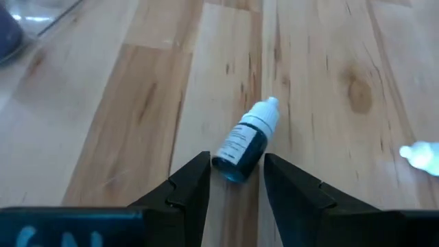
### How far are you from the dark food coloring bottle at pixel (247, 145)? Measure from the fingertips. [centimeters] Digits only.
1.3

